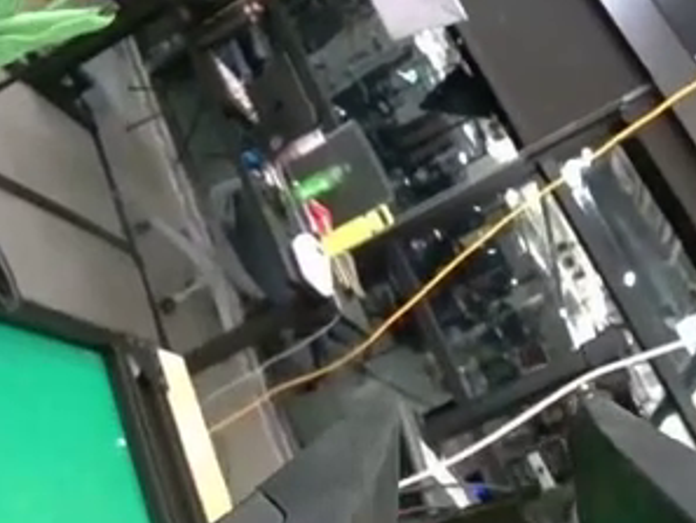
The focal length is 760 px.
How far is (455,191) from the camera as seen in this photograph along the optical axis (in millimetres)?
3767

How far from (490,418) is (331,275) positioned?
1.30 m

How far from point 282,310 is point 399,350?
1.48m

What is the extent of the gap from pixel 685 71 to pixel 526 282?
1230 millimetres

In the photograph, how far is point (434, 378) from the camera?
3.73 meters

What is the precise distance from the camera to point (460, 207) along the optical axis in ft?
12.45

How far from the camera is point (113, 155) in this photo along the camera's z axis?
355.8 cm

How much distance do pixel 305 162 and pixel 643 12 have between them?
1.97 meters

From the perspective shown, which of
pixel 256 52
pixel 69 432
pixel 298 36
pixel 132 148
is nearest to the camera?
pixel 69 432

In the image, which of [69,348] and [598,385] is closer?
[69,348]

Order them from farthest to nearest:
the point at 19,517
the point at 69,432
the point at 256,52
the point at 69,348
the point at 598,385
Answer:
the point at 256,52, the point at 598,385, the point at 69,348, the point at 69,432, the point at 19,517

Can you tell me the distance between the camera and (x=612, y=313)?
353.7 centimetres

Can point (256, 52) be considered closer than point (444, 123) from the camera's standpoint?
Yes

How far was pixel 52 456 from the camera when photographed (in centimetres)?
63.5

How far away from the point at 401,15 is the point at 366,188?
134.1 centimetres

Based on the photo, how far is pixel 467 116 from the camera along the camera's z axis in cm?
391.9

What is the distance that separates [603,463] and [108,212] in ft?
10.99

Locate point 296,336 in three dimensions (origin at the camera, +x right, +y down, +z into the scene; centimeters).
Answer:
(-17.2, 25.7, 259.4)

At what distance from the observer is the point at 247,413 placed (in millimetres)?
3252

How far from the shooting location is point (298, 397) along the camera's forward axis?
382.9 centimetres

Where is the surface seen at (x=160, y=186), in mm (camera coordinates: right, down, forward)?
(-927, -369, 3878)

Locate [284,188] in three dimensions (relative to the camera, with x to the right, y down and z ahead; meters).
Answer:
(-0.204, -0.236, 2.542)

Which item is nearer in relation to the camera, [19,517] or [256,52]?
[19,517]
